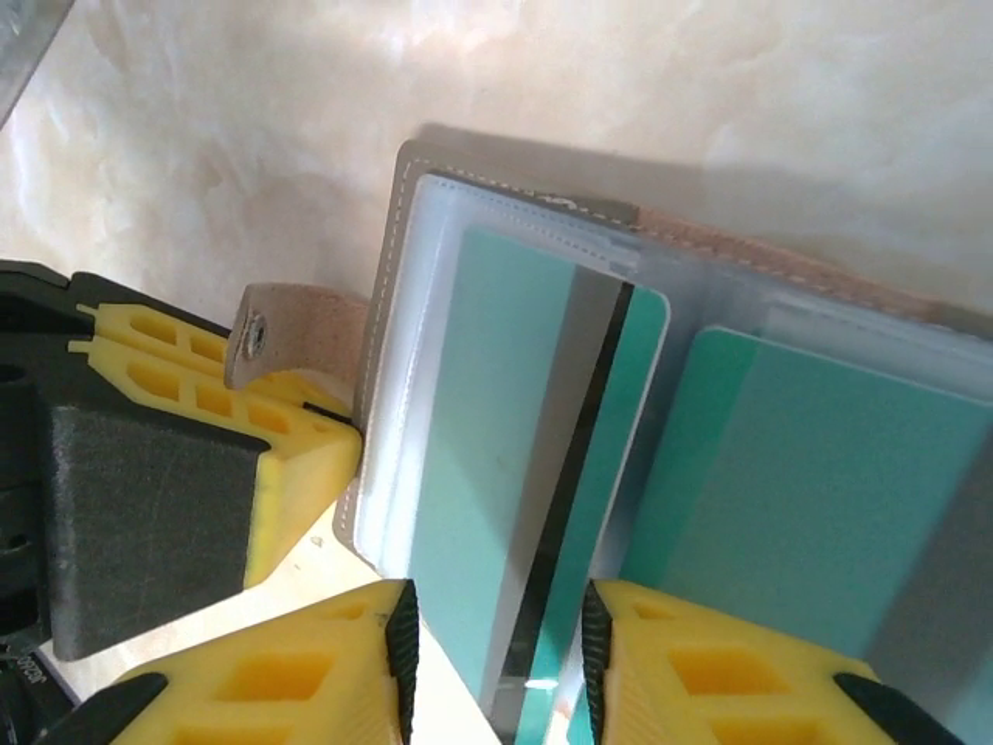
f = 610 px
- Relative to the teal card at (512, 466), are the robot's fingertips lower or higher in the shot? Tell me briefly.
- The robot's fingertips are lower in the shot.
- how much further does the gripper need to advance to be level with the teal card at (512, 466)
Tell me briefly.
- Something like 2.4 cm.
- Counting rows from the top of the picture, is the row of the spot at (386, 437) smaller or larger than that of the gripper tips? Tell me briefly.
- The row number is smaller for the spot at (386, 437).
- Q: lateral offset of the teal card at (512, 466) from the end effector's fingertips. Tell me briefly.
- For the teal card at (512, 466): 0.2 cm right.
